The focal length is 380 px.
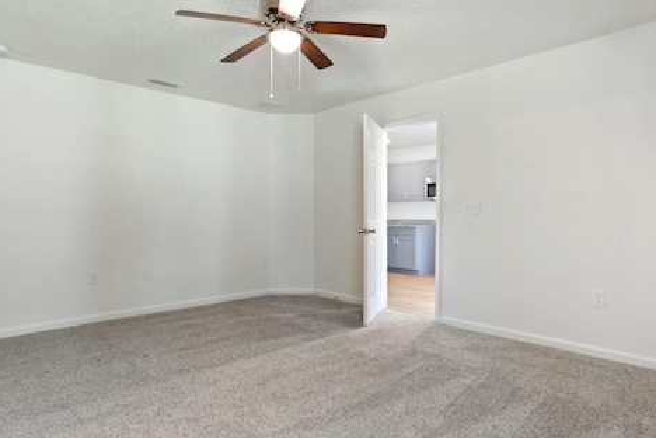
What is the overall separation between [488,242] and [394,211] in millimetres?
4484

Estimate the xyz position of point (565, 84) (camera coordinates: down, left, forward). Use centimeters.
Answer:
(-108, -192, 287)

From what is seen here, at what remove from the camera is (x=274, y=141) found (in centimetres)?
527

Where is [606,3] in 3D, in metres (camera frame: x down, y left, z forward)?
(-1.38, -1.78, 2.24)

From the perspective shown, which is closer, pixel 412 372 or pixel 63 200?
pixel 412 372

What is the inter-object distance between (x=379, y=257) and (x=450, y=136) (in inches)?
57.9

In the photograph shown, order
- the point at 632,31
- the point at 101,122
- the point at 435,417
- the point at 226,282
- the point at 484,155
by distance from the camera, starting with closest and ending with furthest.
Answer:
the point at 435,417
the point at 632,31
the point at 484,155
the point at 101,122
the point at 226,282

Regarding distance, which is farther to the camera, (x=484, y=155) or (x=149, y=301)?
(x=149, y=301)

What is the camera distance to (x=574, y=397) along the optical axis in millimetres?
2126

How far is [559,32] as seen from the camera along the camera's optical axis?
2.64 metres

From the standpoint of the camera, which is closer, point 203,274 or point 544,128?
point 544,128

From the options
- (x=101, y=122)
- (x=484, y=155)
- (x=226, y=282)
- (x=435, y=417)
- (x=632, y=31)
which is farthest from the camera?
(x=226, y=282)

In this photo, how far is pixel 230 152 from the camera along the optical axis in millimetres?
4954

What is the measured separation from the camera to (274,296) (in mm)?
5072

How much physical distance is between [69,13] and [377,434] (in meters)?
3.23

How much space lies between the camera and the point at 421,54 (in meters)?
3.11

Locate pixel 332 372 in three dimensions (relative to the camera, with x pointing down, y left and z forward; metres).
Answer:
(1.05, -0.05, 2.65)

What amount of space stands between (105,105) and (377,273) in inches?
128

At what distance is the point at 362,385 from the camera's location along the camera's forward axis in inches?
96.0

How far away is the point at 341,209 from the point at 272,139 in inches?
54.7

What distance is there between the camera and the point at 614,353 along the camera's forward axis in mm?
2634

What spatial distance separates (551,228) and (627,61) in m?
1.34

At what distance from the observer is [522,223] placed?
315cm
